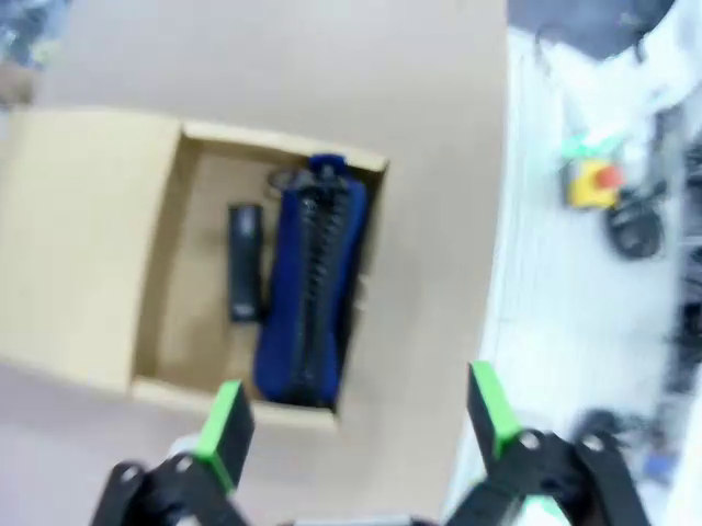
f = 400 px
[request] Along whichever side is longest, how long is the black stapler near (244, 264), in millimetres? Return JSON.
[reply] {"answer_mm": 108}
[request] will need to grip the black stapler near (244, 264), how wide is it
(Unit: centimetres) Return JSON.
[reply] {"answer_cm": 3.0}
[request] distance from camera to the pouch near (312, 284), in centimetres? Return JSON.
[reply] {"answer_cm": 29.6}
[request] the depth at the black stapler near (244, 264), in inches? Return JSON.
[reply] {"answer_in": 13.6}
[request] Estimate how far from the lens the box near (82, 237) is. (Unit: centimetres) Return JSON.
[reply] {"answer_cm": 27.9}
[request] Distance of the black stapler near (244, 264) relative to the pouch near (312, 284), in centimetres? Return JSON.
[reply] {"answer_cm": 8.5}
